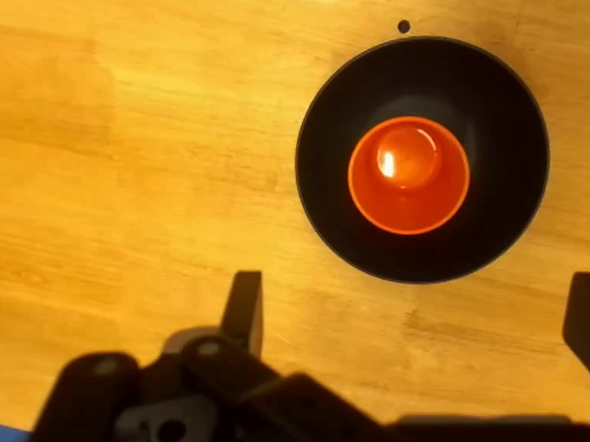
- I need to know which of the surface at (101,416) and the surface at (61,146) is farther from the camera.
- The surface at (61,146)
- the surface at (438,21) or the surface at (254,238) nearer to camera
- The surface at (438,21)
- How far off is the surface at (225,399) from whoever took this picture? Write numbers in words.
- Four inches
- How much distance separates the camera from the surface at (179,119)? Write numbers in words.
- Nineteen inches
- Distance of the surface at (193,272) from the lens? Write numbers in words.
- Twenty inches
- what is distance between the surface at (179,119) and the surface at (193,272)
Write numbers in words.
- Five inches
